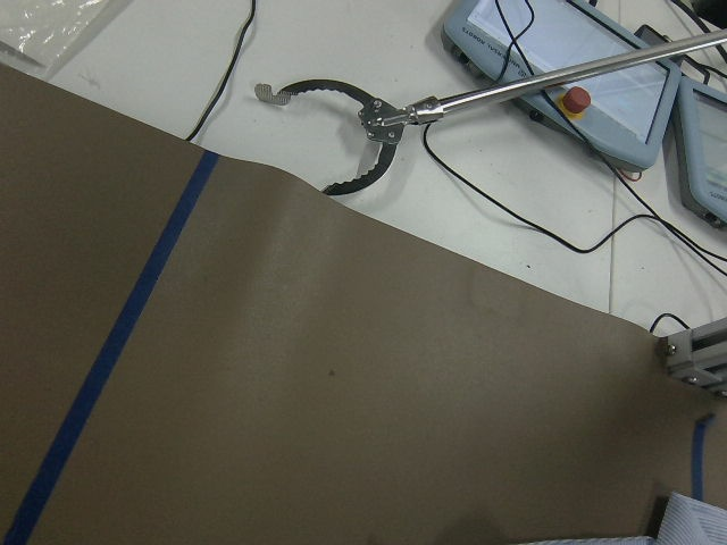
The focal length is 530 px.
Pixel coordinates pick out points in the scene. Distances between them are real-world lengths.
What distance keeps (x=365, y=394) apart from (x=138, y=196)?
0.184m

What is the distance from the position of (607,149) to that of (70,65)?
560mm

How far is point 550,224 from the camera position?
0.573 m

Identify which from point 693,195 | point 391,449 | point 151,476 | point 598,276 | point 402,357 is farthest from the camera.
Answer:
point 693,195

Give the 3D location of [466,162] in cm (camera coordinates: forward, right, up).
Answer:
(57.0, 11.0, 12.2)

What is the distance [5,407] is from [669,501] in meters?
0.404

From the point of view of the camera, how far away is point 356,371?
0.325m

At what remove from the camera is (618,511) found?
1.133 ft

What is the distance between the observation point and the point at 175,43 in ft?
1.673

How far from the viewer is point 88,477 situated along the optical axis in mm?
259

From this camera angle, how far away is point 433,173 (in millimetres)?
549

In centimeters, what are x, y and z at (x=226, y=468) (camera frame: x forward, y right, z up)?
(28.0, -7.3, -10.2)

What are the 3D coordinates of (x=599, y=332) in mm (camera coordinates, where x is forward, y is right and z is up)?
(397, 177, -42)

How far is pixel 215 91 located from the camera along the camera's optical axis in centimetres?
50.3

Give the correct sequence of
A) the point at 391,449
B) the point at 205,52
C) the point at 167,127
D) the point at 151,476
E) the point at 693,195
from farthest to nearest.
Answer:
1. the point at 693,195
2. the point at 205,52
3. the point at 167,127
4. the point at 391,449
5. the point at 151,476

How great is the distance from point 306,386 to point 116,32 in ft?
1.306

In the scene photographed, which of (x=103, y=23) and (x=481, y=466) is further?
(x=103, y=23)

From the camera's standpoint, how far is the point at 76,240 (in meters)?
0.302

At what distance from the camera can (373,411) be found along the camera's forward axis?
318 mm

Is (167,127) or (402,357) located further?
(167,127)

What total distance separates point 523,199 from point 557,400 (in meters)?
0.273

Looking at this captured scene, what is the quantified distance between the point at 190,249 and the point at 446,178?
312 millimetres

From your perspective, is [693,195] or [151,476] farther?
[693,195]
